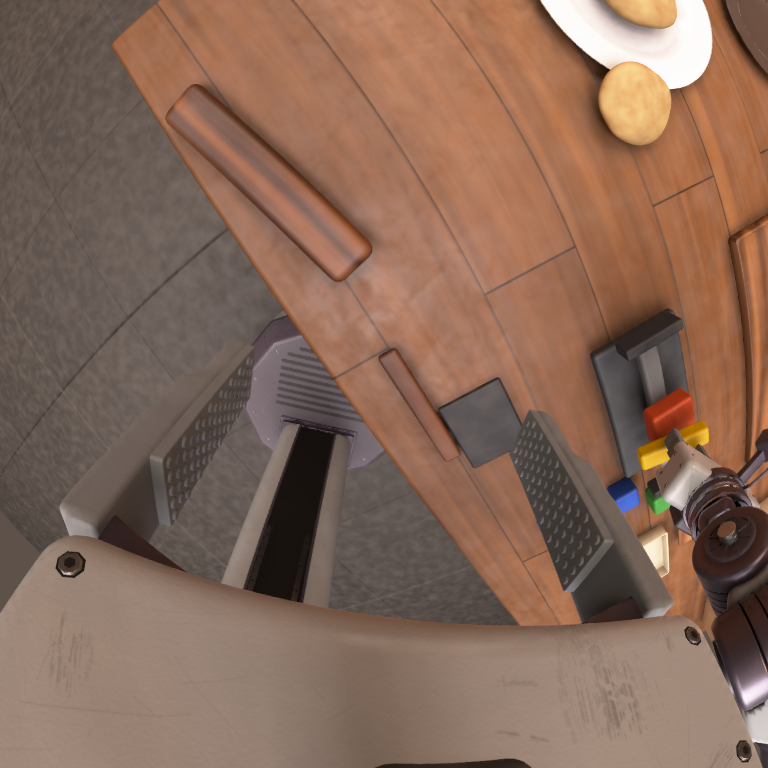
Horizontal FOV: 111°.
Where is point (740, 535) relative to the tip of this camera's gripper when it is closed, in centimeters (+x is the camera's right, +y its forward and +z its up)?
(24.4, 3.5, -9.7)

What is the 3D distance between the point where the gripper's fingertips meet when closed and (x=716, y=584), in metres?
0.259

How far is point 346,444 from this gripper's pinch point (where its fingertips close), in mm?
985

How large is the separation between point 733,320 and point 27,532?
12.023 ft

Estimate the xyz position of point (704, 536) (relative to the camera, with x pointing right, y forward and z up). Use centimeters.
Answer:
(24.2, 21.5, -11.5)

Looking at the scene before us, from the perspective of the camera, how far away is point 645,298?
438 millimetres

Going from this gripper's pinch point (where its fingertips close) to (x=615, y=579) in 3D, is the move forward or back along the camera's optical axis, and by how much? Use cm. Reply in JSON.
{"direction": "back", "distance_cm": 6.8}

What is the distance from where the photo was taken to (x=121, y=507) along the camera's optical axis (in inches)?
2.47

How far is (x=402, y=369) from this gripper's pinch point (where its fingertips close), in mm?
326

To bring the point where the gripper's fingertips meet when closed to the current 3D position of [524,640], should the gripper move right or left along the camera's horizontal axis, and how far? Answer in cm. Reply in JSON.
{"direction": "right", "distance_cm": 1.6}

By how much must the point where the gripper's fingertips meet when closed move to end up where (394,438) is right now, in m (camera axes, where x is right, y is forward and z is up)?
(0.012, 0.386, -0.066)

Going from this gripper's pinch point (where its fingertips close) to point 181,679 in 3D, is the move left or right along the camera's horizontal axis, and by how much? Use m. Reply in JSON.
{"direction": "left", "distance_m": 0.023}

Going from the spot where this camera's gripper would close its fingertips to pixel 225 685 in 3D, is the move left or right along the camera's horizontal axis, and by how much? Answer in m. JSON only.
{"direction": "left", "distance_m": 0.019}

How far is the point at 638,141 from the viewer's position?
33.3 cm

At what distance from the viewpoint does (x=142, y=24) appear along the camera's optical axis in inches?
11.14

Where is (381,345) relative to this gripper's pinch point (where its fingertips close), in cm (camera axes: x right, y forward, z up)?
(-0.6, 32.8, 5.4)

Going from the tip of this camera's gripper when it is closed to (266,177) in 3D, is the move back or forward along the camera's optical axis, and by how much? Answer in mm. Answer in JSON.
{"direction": "forward", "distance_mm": 220}

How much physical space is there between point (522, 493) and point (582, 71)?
59.3cm

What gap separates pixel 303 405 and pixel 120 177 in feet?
3.403

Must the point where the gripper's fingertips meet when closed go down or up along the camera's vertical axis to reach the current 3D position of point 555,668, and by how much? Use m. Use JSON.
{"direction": "down", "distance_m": 0.029}
